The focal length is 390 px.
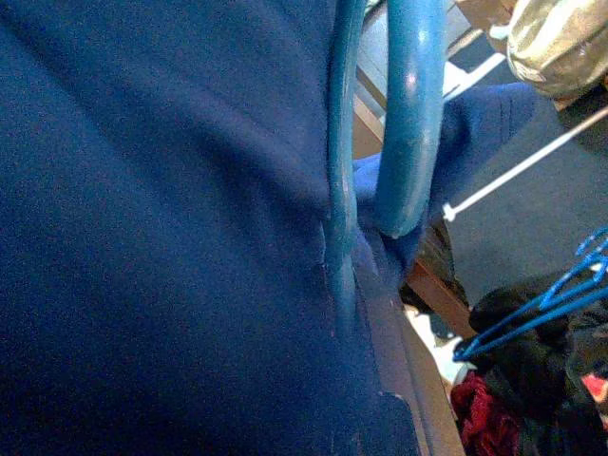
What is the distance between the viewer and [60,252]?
6.0 centimetres

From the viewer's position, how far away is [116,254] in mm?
62

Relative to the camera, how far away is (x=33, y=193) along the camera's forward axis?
0.058 m

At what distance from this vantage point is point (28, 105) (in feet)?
0.191

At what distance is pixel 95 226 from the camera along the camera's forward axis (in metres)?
0.061

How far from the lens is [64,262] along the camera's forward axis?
0.198ft

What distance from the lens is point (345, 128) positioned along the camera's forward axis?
8.0 cm

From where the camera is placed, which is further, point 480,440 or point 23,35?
point 480,440

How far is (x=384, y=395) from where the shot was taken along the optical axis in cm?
6.4

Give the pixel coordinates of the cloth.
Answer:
[162, 218]

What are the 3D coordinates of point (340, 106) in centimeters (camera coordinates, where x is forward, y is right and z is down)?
(7.9, 0.7, -2.4)

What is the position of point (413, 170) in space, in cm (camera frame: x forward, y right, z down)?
(6.6, 1.9, -0.9)

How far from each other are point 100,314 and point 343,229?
0.151ft

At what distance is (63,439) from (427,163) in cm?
7.7

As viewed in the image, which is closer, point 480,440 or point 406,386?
point 406,386
